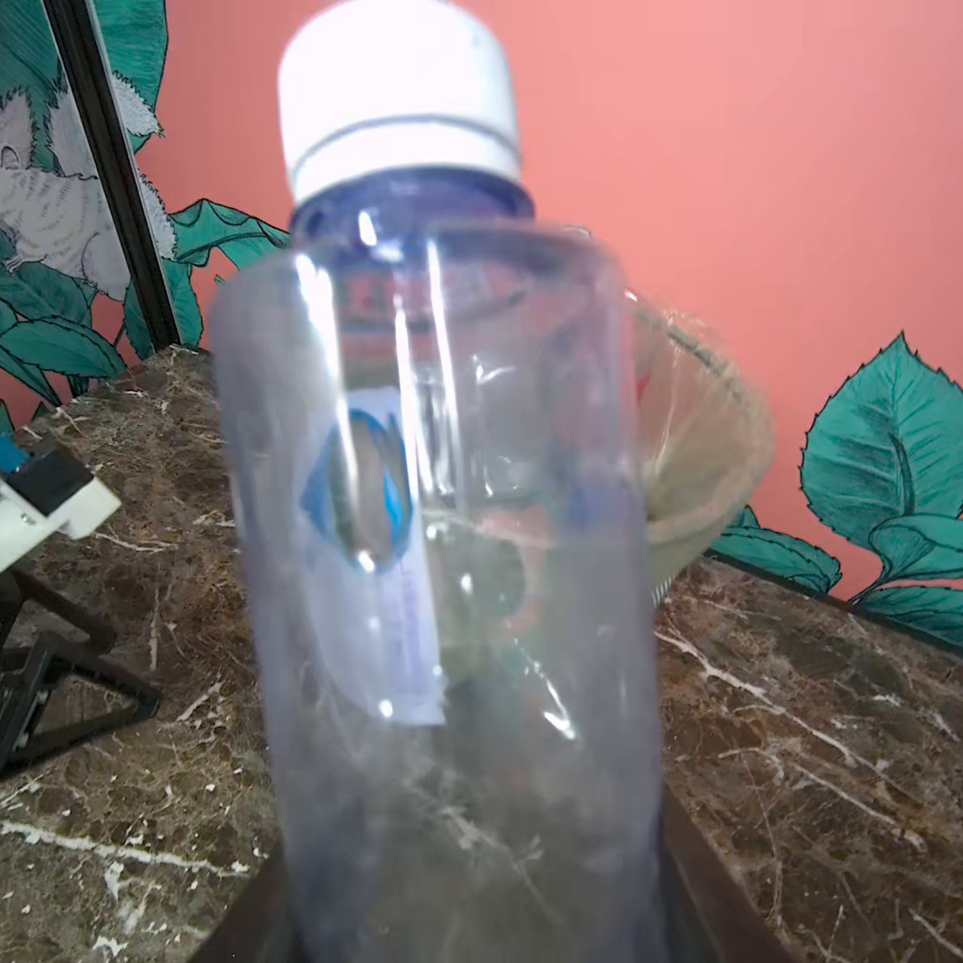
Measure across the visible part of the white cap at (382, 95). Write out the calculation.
Actual span ≈ 3.0 cm
Edge pixels: (280, 106), (511, 82)
Apparent span = √((511 - 280)² + (106 - 82)²) = 232 px
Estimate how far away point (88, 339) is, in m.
0.753
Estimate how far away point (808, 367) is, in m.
0.523
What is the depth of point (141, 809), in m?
0.392
